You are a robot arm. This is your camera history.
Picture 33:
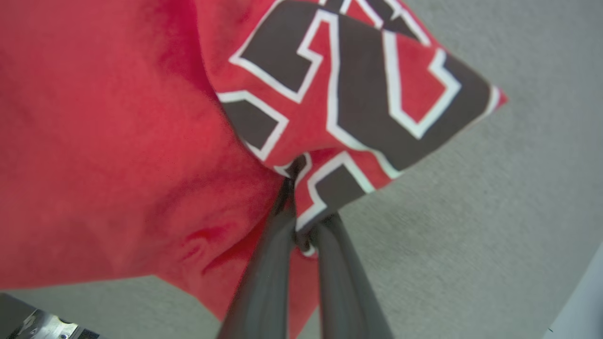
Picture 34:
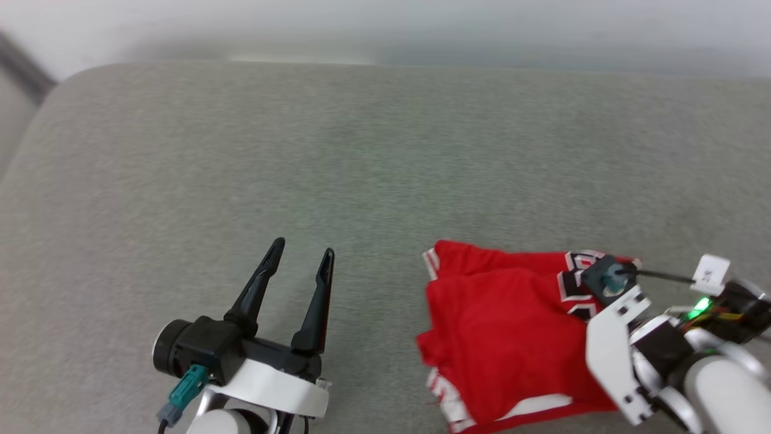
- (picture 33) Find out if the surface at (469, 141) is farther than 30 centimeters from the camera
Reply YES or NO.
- NO
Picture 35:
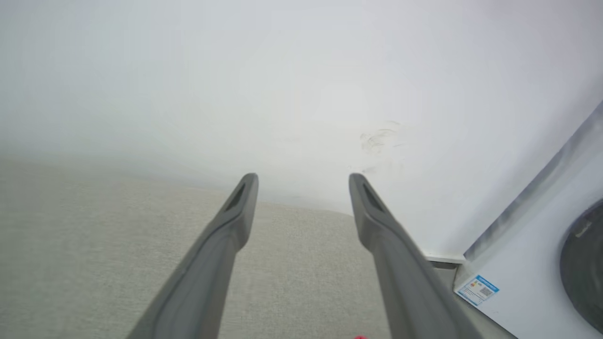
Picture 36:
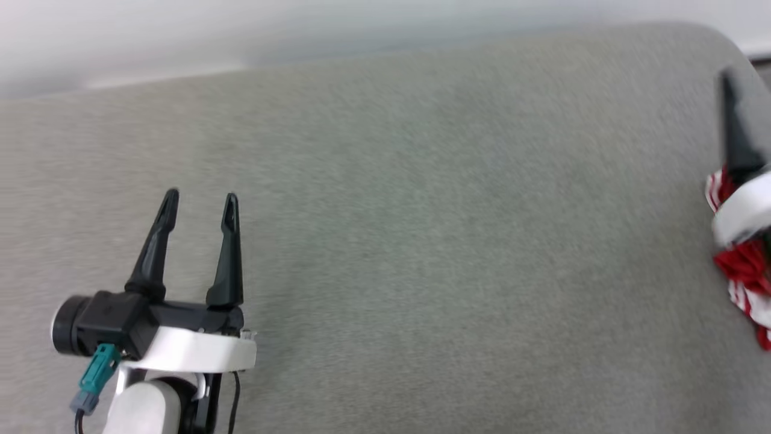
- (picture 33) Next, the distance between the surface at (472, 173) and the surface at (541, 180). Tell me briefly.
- Best guess: 7.7 centimeters.
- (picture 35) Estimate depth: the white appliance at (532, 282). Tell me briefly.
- Depth: 64.0 centimeters.
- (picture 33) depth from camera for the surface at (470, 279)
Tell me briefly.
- Looks like 17.0 centimeters.
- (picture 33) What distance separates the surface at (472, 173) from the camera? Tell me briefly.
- 14.7 centimeters or so.
